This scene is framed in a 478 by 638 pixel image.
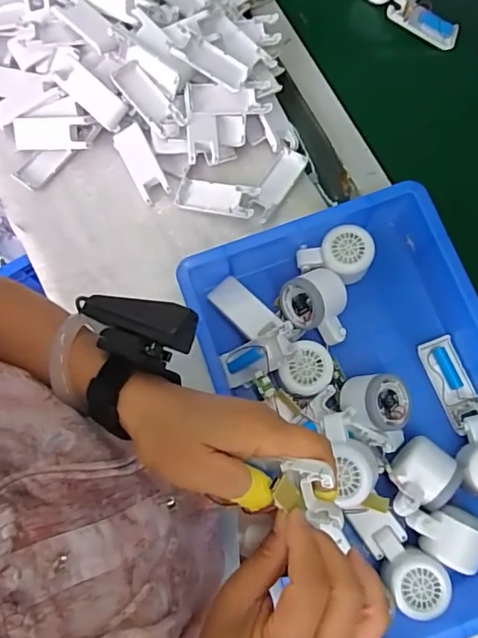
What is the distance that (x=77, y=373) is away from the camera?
328 millimetres

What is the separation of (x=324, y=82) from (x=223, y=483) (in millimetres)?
572

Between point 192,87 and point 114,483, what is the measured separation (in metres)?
0.496

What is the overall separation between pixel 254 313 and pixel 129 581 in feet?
1.047

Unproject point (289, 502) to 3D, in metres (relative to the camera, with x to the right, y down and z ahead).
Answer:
(0.029, 0.106, 0.293)

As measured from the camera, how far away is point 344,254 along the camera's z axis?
0.557m

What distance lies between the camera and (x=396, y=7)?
677 millimetres

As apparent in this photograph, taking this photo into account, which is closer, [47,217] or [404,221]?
[404,221]

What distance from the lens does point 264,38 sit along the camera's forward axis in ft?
2.150

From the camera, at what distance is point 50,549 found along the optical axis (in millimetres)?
265

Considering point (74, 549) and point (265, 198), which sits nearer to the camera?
point (74, 549)

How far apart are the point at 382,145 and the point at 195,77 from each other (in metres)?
0.319

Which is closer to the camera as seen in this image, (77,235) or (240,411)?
(240,411)

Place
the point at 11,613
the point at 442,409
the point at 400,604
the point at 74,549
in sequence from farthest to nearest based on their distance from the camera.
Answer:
1. the point at 442,409
2. the point at 400,604
3. the point at 74,549
4. the point at 11,613

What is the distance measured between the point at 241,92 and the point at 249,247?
0.723ft

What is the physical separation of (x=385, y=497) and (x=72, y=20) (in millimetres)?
675

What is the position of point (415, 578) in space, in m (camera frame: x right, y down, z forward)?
(0.168, 0.247, 0.484)

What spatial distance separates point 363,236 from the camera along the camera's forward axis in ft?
1.831

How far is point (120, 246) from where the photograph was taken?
2.101 feet

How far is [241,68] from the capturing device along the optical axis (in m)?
0.627

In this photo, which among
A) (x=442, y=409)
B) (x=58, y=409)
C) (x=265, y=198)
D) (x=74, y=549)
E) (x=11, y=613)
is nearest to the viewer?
(x=11, y=613)

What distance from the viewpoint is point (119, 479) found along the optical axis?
0.326m

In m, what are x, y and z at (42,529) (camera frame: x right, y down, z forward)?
(-0.103, 0.110, 0.266)
